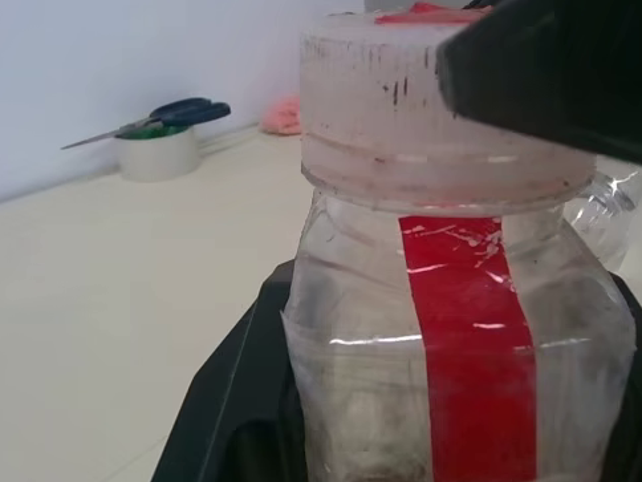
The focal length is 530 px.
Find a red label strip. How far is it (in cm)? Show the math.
Location: (478, 337)
Edges: (429, 381), (535, 368)
Span in pixels = √((535 − 429)² + (381 − 368)²) = 107 px
Physical span ≈ 1.1 cm
Depth = focal length × physical span ÷ span in pixels = 530 × 1.1 ÷ 107 = 5.4 cm
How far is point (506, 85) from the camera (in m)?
0.060
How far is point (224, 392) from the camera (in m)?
0.061
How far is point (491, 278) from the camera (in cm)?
6.1
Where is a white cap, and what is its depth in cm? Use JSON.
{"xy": [382, 141], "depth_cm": 6.0}
